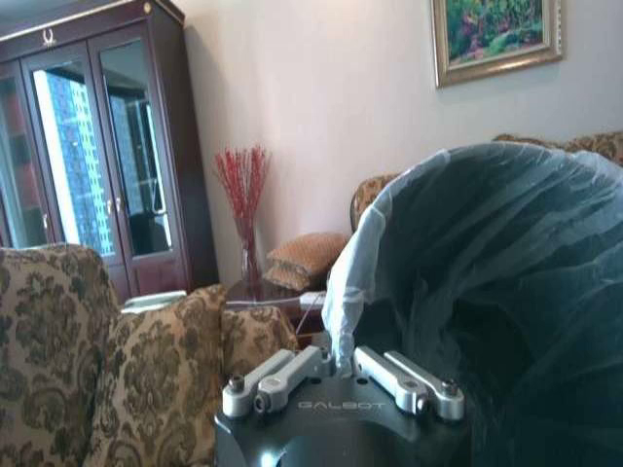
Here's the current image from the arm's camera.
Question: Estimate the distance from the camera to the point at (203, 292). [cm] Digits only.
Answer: 106

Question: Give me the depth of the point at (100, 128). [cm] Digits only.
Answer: 209

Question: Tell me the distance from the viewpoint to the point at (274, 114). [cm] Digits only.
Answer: 235

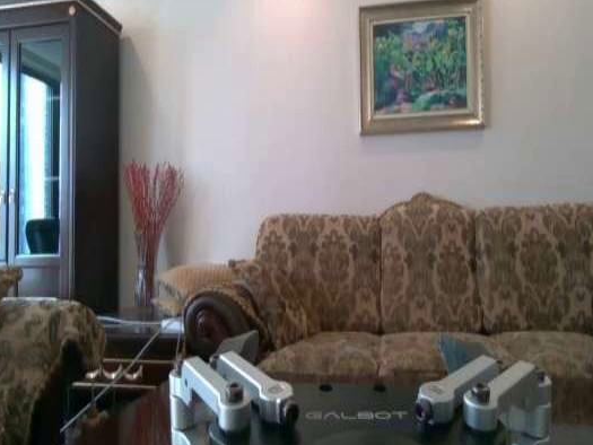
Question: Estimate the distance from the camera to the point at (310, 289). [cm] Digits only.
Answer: 208

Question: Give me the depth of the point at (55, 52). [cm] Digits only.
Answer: 247

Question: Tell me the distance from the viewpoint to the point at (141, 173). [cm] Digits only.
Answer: 252

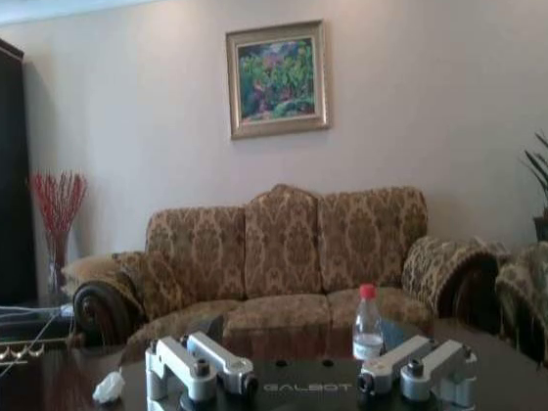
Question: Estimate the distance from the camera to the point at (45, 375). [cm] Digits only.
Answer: 104

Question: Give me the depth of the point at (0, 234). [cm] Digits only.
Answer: 246

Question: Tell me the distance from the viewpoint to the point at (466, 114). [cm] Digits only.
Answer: 241

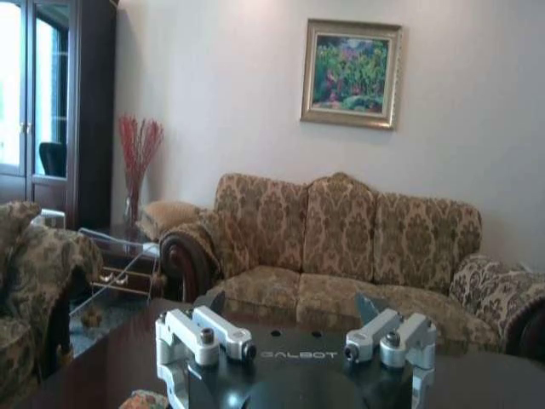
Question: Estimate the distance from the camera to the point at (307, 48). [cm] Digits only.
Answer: 236

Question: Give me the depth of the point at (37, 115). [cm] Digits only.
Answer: 229

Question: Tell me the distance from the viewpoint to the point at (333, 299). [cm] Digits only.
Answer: 156

